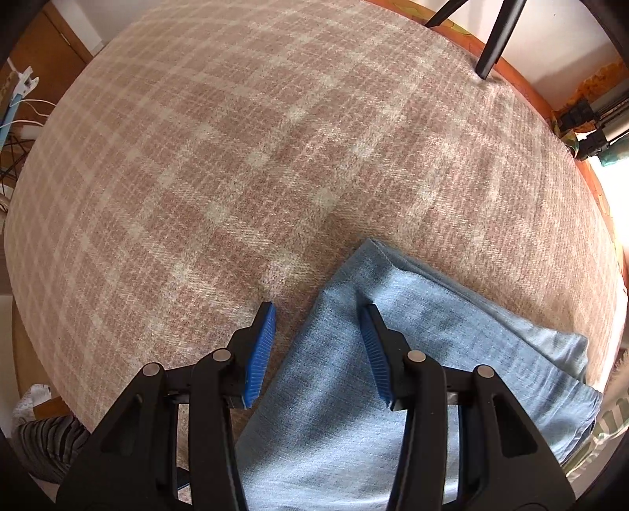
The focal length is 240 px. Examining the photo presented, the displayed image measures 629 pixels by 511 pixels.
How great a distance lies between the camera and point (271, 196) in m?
0.137

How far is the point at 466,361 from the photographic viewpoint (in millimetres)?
121

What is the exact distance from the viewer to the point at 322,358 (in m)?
0.123

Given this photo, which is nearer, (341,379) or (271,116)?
(341,379)

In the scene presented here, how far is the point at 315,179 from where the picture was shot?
14.0cm

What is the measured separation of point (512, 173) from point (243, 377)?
233mm

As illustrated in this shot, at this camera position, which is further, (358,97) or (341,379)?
(358,97)

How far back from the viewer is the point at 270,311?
117 mm

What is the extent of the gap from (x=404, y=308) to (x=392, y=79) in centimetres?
16.9

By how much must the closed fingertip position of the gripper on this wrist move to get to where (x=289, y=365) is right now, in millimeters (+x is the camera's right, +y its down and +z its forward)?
(-15, 28, -6)

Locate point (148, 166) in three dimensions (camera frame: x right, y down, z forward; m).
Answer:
(-0.119, -0.059, 0.137)

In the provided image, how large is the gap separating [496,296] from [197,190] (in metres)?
0.217

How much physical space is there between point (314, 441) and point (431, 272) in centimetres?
12.4

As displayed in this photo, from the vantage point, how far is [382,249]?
13.1 cm

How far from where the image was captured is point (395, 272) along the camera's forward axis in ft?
0.407

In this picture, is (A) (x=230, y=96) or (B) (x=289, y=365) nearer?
(B) (x=289, y=365)

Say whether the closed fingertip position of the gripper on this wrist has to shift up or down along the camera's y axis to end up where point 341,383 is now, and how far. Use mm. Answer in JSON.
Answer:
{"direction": "down", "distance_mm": 38}

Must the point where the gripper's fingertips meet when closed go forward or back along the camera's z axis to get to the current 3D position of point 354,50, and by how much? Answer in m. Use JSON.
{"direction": "forward", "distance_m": 0.025}

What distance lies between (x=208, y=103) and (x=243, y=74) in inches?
1.46

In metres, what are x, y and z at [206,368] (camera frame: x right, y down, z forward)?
(-0.036, 0.040, 0.068)

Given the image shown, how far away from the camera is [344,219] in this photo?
0.137 meters

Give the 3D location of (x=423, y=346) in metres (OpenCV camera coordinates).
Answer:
(0.063, 0.057, 0.124)

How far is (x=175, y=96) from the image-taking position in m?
0.146

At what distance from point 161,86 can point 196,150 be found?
98mm

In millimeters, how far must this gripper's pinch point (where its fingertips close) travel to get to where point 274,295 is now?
26
